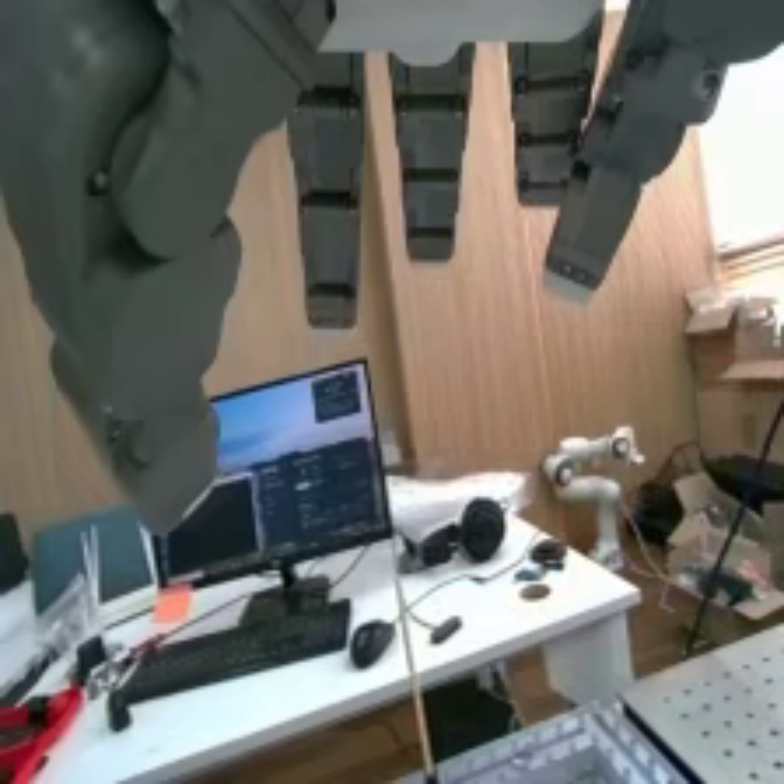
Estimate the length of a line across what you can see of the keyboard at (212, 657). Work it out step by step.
Actual span ≈ 43.7 cm
Edge pixels: (130, 679), (347, 623)
Span in pixels = √((347 − 130)² + (679 − 623)²) = 224 px
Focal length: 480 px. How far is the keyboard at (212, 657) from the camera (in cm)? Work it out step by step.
Distance from the camera = focal length × actual span ÷ span in pixels = 480 × 43.7 ÷ 224 = 93.6 cm
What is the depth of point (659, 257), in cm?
320.6
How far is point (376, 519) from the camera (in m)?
1.131
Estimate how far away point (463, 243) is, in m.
2.847
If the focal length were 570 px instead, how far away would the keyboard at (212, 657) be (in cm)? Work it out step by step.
Distance from the camera = focal length × actual span ÷ span in pixels = 570 × 43.7 ÷ 224 = 111.2 cm
